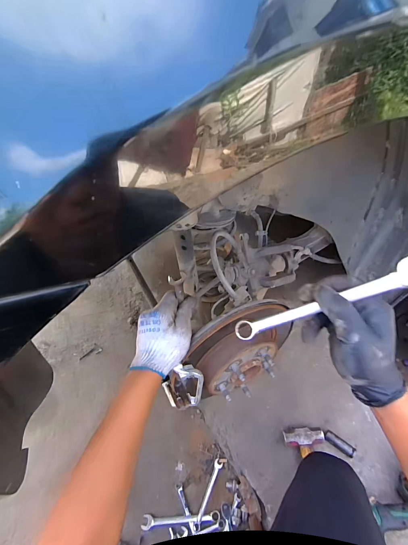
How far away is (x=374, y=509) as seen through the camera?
0.736 m

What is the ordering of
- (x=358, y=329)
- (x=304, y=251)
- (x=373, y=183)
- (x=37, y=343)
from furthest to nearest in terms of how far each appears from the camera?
(x=37, y=343), (x=304, y=251), (x=373, y=183), (x=358, y=329)

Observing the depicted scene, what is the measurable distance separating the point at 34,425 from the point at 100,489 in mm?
843

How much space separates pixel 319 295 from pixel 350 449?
0.784 m

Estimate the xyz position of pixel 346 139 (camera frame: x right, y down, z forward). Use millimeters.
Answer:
(278, -261, 550)

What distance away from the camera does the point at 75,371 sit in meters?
1.147

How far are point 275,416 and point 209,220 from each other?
0.692 meters

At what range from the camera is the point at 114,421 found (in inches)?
16.17

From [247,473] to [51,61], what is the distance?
3.786ft

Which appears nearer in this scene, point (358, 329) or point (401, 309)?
point (358, 329)

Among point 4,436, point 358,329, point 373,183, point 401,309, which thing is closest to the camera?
point 358,329

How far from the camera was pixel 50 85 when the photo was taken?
0.551 m

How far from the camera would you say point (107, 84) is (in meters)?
0.610

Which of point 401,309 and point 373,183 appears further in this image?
point 401,309

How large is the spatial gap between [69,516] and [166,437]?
0.679 m

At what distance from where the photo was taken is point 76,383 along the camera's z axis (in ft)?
3.705

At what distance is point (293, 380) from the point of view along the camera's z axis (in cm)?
103.8

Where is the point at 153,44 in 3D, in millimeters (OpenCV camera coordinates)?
(-109, -493, 608)

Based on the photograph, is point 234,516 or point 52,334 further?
point 52,334

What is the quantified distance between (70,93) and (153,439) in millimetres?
1013

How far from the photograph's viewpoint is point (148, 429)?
97.2 centimetres

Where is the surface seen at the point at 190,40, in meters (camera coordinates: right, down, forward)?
(-0.030, -0.513, 0.623)

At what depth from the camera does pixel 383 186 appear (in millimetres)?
572
